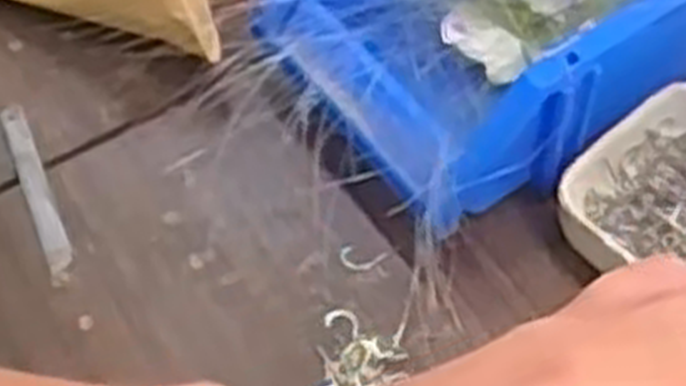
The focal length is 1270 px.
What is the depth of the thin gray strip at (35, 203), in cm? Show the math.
Endpoints: (7, 107), (66, 280)
Actual span ~ 6.8 cm
Span in the image = sqrt((66 - 7)**2 + (280 - 107)**2) = 183 px
Depth = focal length * actual span / span in the image = 1270 * 6.8 / 183 = 47.2 cm
